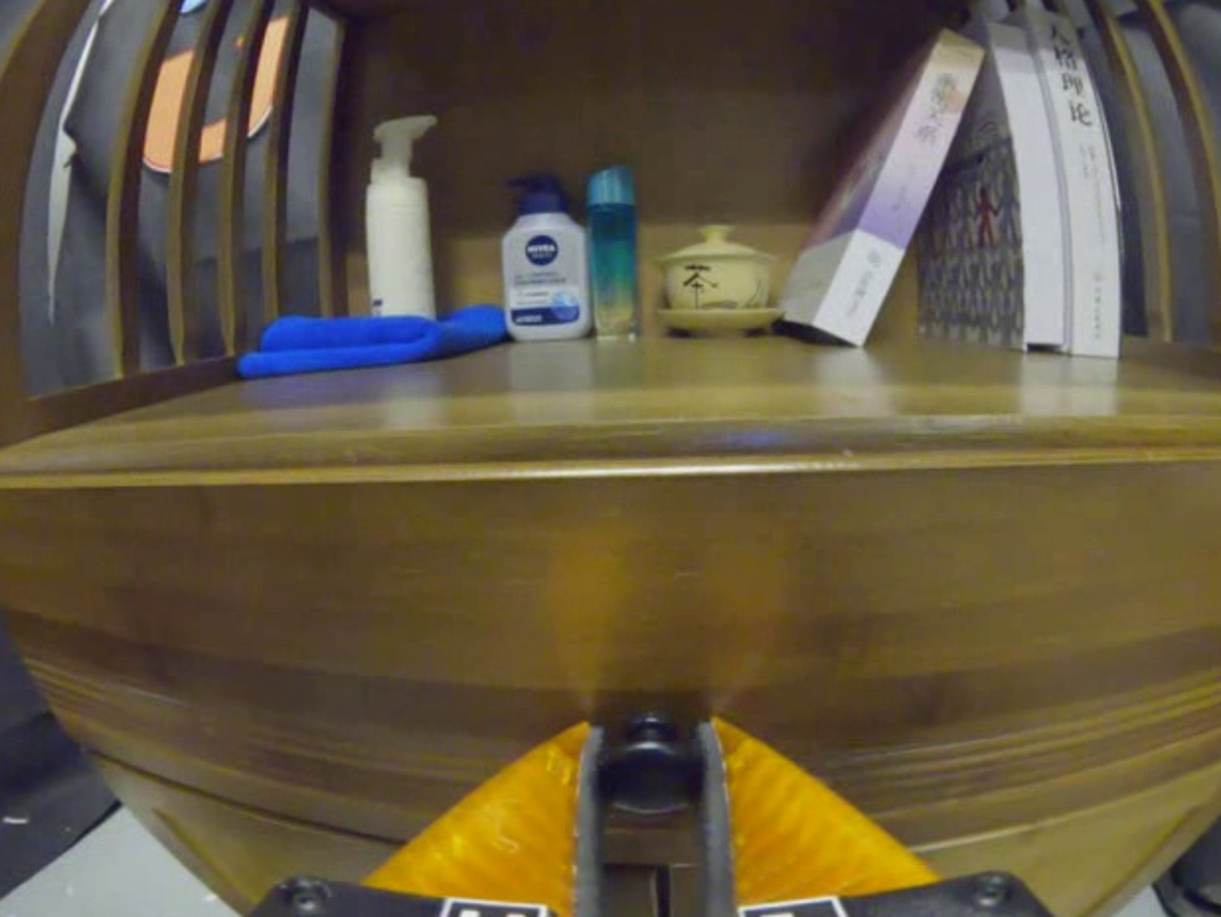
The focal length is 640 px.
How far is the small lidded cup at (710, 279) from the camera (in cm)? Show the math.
Actual span ~ 6.9 cm
Edge pixels: (663, 281), (772, 278)
Apparent span = sqrt((772 - 663)**2 + (281 - 278)**2) = 109 px
Depth = focal length * actual span / apparent span = 640 * 6.9 / 109 = 40.5 cm
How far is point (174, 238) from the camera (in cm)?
24.7
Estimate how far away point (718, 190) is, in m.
0.428
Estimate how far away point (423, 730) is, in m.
0.137
